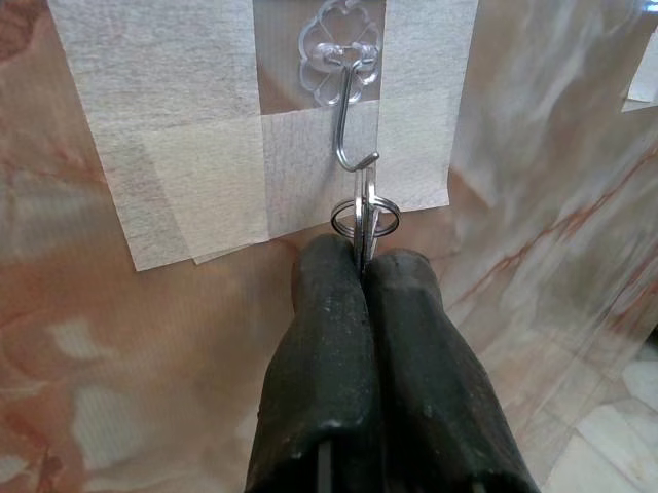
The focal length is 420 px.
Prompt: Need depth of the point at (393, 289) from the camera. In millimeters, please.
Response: approx. 82mm

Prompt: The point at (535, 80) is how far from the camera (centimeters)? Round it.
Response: approx. 15cm

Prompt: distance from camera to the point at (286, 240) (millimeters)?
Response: approx. 121mm

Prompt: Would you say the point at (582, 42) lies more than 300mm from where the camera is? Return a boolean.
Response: false

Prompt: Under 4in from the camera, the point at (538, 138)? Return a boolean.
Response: false

